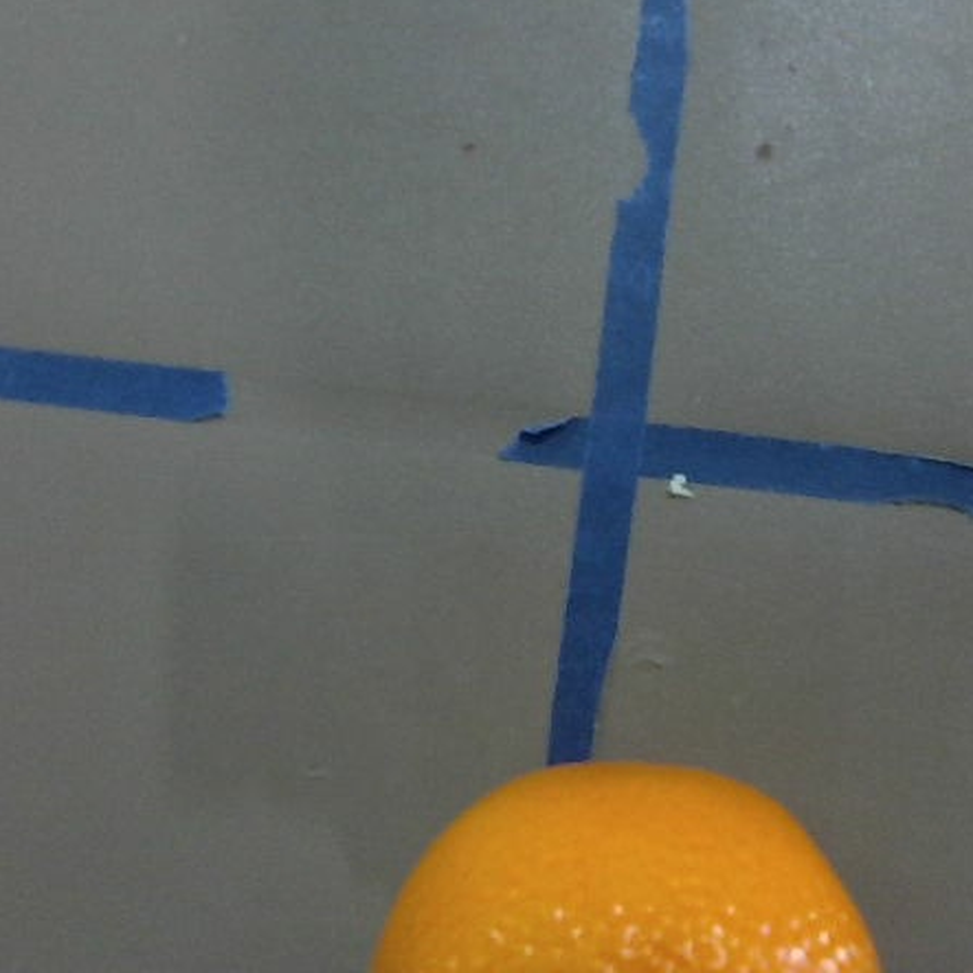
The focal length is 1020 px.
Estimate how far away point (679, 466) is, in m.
0.183
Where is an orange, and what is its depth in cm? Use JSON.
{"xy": [587, 868], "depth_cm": 13.4}
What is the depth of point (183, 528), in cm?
18.8
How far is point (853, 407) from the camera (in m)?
0.182
